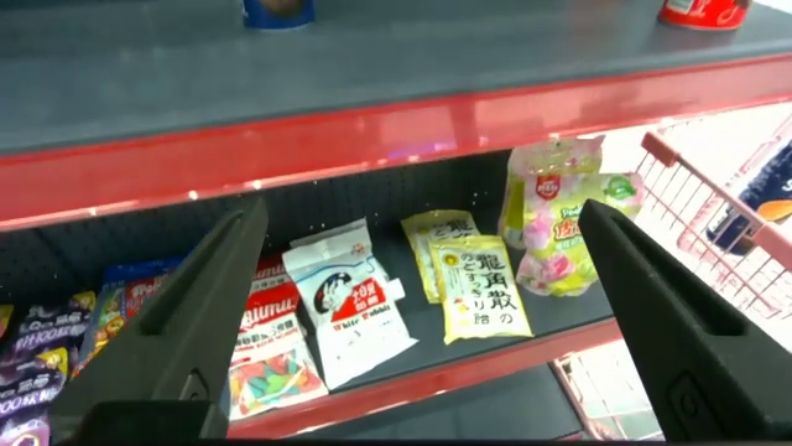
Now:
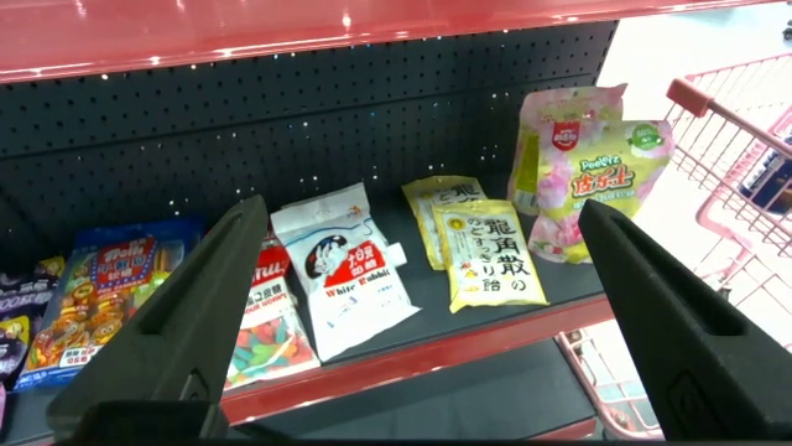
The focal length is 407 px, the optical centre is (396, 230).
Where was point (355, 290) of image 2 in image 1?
[359, 324]
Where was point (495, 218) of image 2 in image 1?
[486, 253]
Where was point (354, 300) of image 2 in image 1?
[358, 333]
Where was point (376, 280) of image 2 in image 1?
[378, 315]
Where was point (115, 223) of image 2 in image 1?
[140, 259]
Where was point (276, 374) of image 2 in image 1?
[289, 402]
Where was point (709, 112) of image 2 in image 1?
[677, 164]
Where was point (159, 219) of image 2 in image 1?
[178, 256]
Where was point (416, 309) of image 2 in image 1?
[414, 340]
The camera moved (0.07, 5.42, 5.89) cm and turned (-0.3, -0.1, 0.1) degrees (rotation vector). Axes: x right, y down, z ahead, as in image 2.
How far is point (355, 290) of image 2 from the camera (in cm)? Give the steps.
Match in image 1: (359, 324)
Lens distortion: small
Without the rotation = (359, 324) rotated by (0.3, 0.1, -0.1) degrees = (360, 322)
Disparity in y = 322 − 290 = 32 px
Pixels from centre = 322 − 230 = 92 px
Depth = (focal length × move down − pixels from centre × move ahead) / disparity = (407 × 5.42 − 92 × 5.89) / 32 = (2205.94 − 541.88) / 32 = 1664.06 / 32 = 52.0 cm
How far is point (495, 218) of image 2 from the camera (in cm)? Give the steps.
Match in image 1: (486, 253)
Lens distortion: small
Without the rotation = (486, 253) rotated by (0.3, 0.1, -0.1) degrees = (487, 251)
Disparity in y = 251 − 218 = 33 px
Pixels from centre = 251 − 230 = 21 px
Depth = (focal length × move down − pixels from centre × move ahead) / disparity = (407 × 5.42 − 21 × 5.89) / 33 = (2205.94 − 123.69) / 33 = 2082.25 / 33 = 63.1 cm
